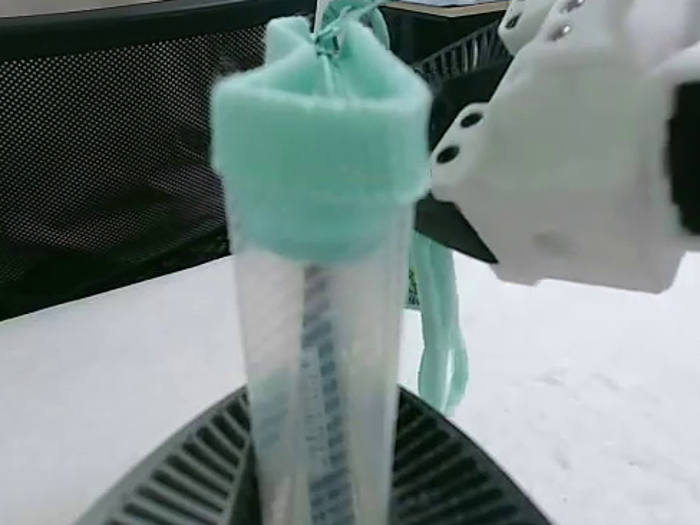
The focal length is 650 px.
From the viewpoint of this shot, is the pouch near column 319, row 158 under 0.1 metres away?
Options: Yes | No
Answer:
Yes
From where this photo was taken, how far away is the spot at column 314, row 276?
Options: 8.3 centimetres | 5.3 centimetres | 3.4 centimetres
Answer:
8.3 centimetres
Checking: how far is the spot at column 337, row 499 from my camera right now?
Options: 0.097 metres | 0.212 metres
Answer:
0.097 metres
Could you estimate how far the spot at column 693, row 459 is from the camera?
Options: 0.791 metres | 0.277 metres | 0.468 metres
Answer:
0.277 metres
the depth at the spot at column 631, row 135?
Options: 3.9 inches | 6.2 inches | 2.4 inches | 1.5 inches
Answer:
3.9 inches
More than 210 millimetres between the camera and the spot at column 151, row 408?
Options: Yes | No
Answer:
Yes
